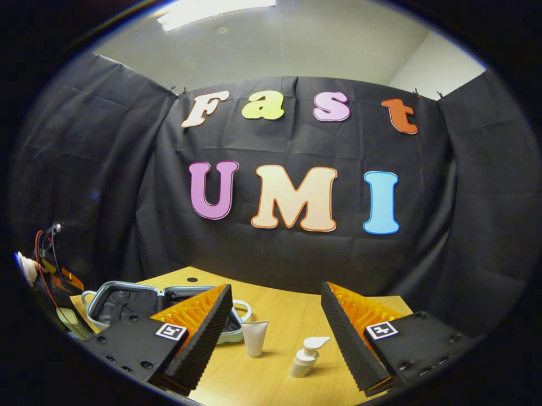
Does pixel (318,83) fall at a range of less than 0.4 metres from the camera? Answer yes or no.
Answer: No
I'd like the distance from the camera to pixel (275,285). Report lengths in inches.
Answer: 31.1 inches
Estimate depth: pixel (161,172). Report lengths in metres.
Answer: 0.983 metres
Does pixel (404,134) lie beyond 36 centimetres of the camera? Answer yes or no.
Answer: Yes
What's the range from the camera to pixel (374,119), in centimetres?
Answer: 76.5 centimetres
